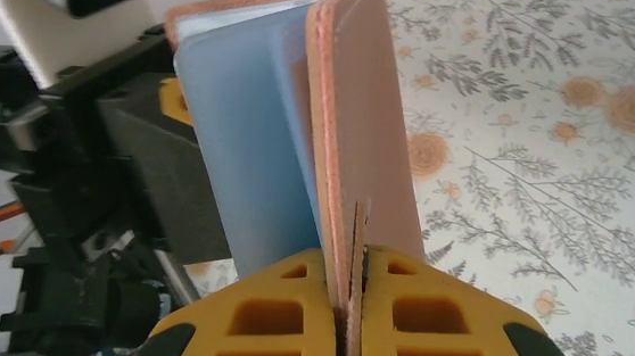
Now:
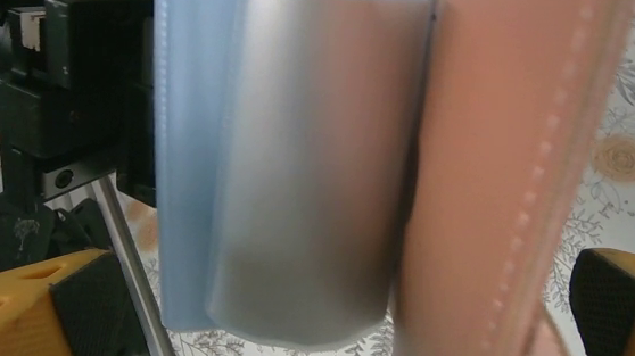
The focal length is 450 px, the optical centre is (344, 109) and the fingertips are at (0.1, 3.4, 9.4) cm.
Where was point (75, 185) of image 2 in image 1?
[110, 244]
